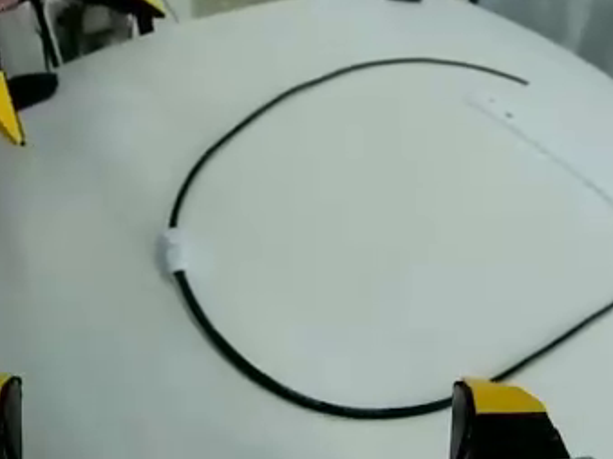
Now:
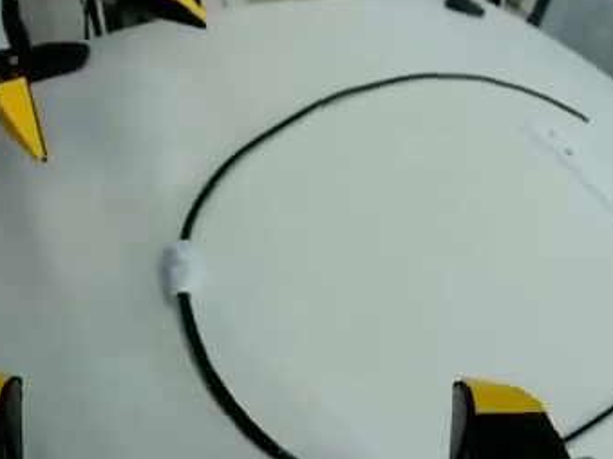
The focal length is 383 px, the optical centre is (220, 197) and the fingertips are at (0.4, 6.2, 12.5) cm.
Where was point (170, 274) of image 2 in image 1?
[165, 257]
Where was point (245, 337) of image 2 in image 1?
[237, 301]
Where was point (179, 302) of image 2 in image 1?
[177, 280]
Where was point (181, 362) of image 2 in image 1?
[185, 329]
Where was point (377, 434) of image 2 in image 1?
[363, 365]
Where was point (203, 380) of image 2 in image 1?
[209, 342]
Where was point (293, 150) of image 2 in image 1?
[260, 141]
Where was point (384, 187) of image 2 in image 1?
[344, 163]
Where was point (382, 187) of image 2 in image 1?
[342, 163]
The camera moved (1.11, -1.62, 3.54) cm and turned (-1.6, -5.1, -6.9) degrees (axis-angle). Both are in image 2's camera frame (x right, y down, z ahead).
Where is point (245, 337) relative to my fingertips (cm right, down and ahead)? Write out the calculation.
In image 1: (237, 301)
Lens distortion: too large to triangulate
Depth by eye ≈ 19.8 cm
Right of the camera ≈ 1.3 cm
Down from the camera ≈ 7.6 cm
Offset = (right, down, depth) - fingertips = (1.3, 7.6, 19.8) - (0.4, 6.2, 12.5) = (0.9, 1.4, 7.3) cm
Between the fingers? no
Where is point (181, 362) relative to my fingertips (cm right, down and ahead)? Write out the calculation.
In image 1: (185, 329)
Lens distortion: too large to triangulate
Depth by eye ≈ 18.8 cm
Right of the camera ≈ -2.1 cm
Down from the camera ≈ 8.7 cm
Offset = (right, down, depth) - fingertips = (-2.1, 8.7, 18.8) - (0.4, 6.2, 12.5) = (-2.5, 2.5, 6.3) cm
Between the fingers? no
